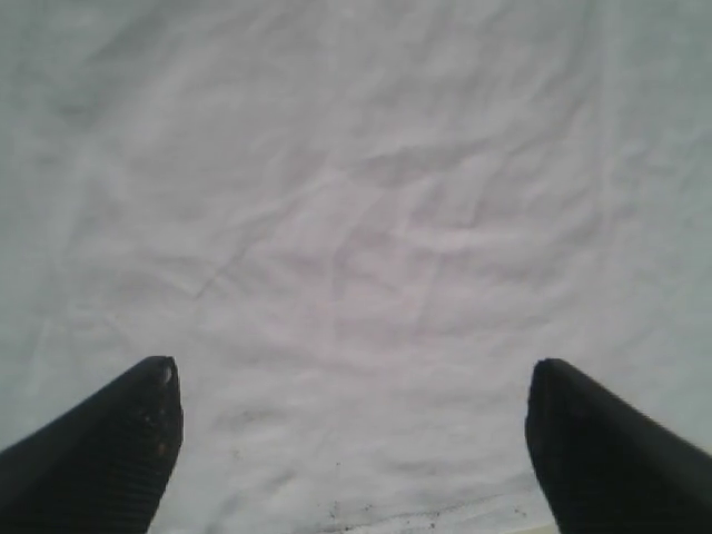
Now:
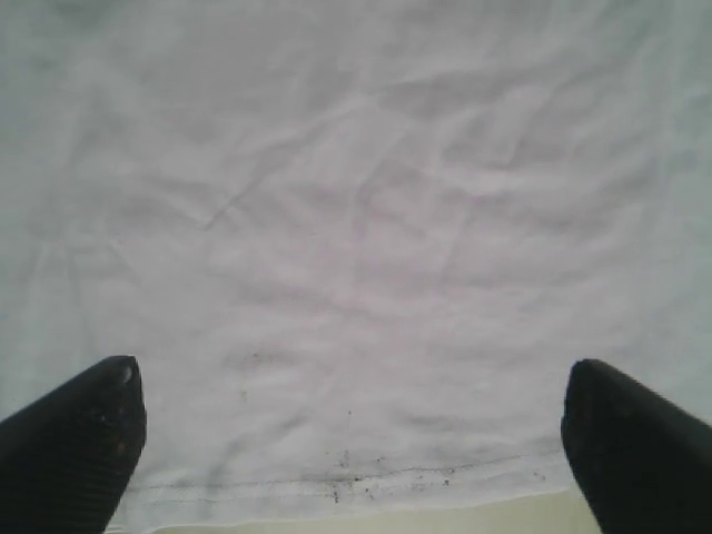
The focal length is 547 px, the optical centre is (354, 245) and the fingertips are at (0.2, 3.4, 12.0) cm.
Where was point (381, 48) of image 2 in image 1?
[349, 129]
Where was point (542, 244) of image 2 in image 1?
[504, 293]
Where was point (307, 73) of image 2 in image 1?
[285, 154]
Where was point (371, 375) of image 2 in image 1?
[356, 426]
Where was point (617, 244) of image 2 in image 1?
[572, 290]
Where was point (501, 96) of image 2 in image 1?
[458, 164]
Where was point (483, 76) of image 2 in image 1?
[440, 148]
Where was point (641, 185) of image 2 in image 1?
[588, 236]
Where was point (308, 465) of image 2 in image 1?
[301, 518]
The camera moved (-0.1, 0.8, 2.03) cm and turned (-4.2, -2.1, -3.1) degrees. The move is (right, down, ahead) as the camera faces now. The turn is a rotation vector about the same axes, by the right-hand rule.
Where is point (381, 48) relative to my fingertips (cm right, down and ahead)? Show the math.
Same point in image 1: (349, 129)
Lens distortion: small
Corrected for the turn = (349, 129) rotated by (4.2, 2.1, 3.1) degrees = (377, 87)
Parallax in y = 87 - 48 = 39 px
Pixels from centre = 87 - 245 = -158 px
Depth = (focal length · move down - pixels from centre · move ahead) / parallax = (547 · 0.8 - (-158) · 2.03) / 39 = (437.6 - (-320.74)) / 39 = 758.34 / 39 = 19.4 cm
Right of the camera = (x - centre x) · depth / focal length = (381 - 354) · 19.4 / 547 = 1.0 cm
Down from the camera = (y - centre y) · depth / focal length = (48 - 245) · 19.4 / 547 = -7.0 cm
Offset = (right, down, depth) - fingertips = (1.0, -7.0, 19.4) - (0.2, 3.4, 12.0) = (0.8, -10.4, 7.4) cm
Between the fingers? no
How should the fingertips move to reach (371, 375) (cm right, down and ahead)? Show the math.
Same point in image 1: (356, 426)
Lens distortion: small
Corrected for the turn = (356, 426) rotated by (4.2, 2.1, 3.1) degrees = (367, 383)
Parallax in y = 383 - 375 = 8 px, too small to triangulate
Depth ≈ 23.5 cm
Right of the camera = (x - centre x) · depth / focal length = (371 - 354) · 23.5 / 547 = 0.7 cm
Down from the camera = (y - centre y) · depth / focal length = (375 - 245) · 23.5 / 547 = 5.6 cm
Offset = (right, down, depth) - fingertips = (0.7, 5.6, 23.5) - (0.2, 3.4, 12.0) = (0.5, 2.2, 11.5) cm
Between the fingers? no
